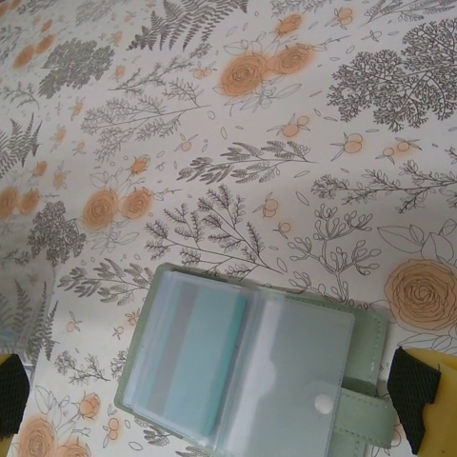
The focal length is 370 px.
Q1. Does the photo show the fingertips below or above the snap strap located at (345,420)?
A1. above

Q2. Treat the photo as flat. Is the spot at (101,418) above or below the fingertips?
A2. below

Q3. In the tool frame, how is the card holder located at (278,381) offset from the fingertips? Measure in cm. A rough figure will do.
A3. 4 centimetres right, then 10 centimetres down, then 8 centimetres forward

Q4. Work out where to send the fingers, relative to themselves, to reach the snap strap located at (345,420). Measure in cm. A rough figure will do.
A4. 7 centimetres right, then 10 centimetres down, then 6 centimetres forward

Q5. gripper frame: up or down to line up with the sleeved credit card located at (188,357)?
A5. down

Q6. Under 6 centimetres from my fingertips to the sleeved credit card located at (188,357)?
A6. no

